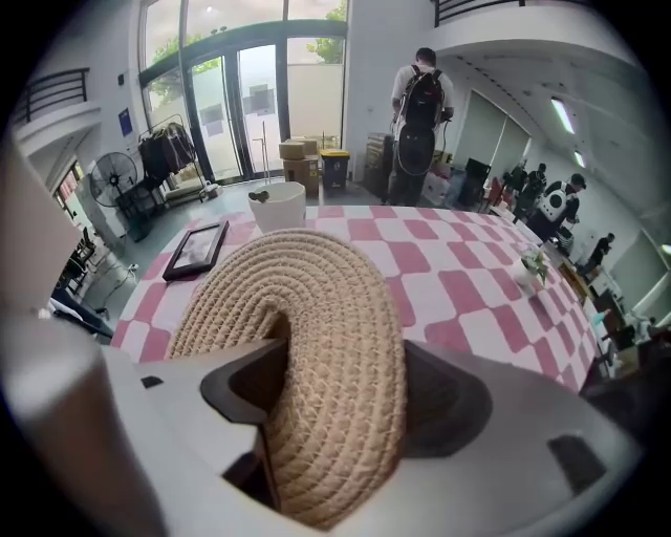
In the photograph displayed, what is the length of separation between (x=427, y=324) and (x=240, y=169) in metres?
3.465

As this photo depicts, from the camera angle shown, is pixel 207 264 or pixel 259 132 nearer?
pixel 207 264

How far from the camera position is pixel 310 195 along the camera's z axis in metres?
2.124

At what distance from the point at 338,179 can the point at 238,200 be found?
1.536 meters

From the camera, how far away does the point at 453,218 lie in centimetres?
41.7

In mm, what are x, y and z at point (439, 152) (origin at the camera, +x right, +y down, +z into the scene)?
(1926, -2197, 2415)

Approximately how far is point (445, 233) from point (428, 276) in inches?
7.11

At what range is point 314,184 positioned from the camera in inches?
83.72

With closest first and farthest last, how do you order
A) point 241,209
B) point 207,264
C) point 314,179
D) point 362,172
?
point 207,264 → point 241,209 → point 314,179 → point 362,172

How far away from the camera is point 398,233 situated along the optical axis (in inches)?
13.41

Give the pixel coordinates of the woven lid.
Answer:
(314,303)

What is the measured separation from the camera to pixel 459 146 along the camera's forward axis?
2.429 m

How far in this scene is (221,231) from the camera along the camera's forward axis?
10.85 inches

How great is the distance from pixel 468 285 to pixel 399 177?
1560 mm

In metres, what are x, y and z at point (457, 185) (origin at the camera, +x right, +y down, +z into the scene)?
(2.301, -1.576, 2.522)

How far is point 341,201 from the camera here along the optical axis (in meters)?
2.038

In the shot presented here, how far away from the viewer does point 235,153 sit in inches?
83.96

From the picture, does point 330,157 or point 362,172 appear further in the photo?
point 362,172
